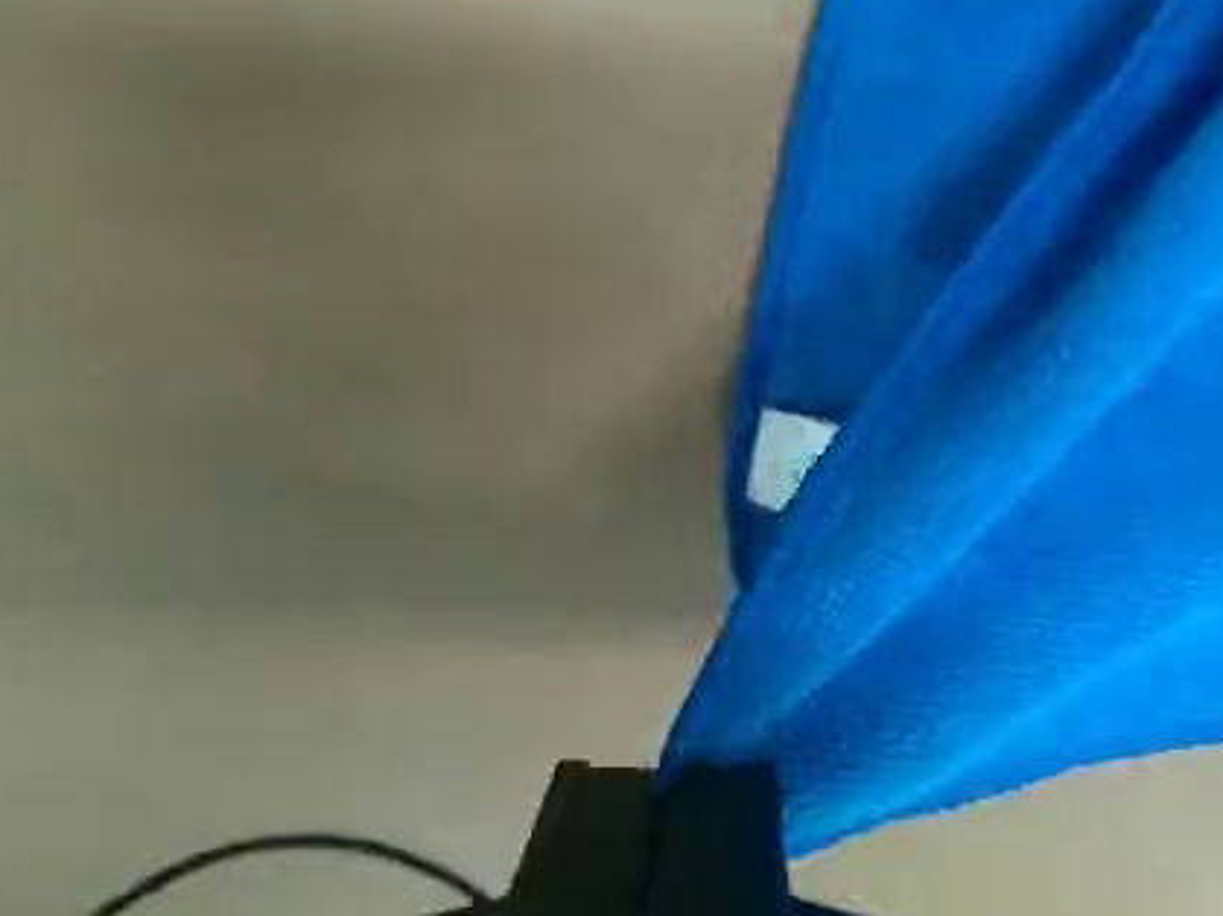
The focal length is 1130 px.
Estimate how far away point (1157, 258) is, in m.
0.212
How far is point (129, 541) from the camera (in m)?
0.231
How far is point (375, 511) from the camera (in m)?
0.235
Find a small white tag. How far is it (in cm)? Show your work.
Position in the image: (792, 439)
Edge pixels: (777, 508), (800, 415)
Span in the image = sqrt((800 - 777)^2 + (508 - 415)^2) = 96 px
True span: about 2.1 cm
Distance from the camera = focal length * true span / span in the image = 1130 * 2.1 / 96 = 24.7 cm
